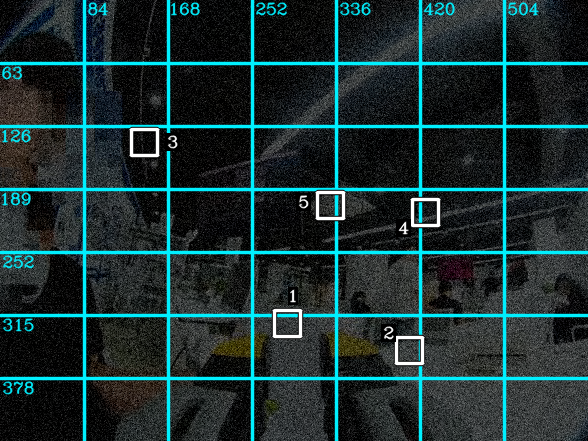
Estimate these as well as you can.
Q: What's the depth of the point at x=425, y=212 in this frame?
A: 393 cm.
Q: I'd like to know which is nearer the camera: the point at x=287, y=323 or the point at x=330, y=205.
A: The point at x=287, y=323.
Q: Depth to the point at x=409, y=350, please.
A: 83 cm.
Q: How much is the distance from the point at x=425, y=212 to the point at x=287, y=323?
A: 452 cm.
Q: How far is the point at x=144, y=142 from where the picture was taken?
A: 275 cm.
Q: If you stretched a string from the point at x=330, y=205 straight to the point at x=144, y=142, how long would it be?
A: 321 cm.
